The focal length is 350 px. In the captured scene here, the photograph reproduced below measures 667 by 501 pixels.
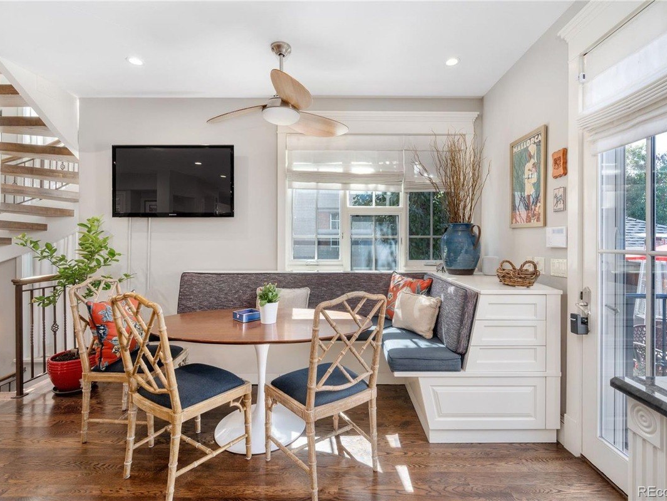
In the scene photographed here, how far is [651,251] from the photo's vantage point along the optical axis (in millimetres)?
1544

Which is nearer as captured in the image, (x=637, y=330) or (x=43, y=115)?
(x=637, y=330)

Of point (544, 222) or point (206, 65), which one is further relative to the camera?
point (206, 65)

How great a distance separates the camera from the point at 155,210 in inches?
127

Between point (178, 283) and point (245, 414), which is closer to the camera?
point (245, 414)

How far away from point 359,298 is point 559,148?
189cm

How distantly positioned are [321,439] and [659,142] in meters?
2.11

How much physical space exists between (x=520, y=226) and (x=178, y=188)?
2937 mm

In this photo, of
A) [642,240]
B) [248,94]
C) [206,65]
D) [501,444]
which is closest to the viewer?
[642,240]

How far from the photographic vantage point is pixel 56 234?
3627 millimetres

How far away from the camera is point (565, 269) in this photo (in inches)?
80.9

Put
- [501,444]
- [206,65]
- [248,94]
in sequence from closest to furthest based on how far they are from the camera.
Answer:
[501,444] < [206,65] < [248,94]

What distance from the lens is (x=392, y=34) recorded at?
7.44 feet

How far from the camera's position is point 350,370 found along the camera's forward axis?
6.23 ft

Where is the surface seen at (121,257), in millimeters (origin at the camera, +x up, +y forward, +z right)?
(-66, 3314, -2015)

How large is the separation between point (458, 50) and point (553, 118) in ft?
2.72

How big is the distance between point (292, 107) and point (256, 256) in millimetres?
1573

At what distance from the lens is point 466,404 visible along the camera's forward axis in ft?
6.91

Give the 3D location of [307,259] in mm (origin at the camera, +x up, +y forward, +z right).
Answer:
(-94, 3429, -260)

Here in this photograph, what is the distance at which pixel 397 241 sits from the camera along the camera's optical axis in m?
3.43

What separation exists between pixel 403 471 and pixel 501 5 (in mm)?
2680

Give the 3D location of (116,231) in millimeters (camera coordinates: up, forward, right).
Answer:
(179, 3328, -2071)

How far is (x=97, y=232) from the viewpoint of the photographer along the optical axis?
2.94 m
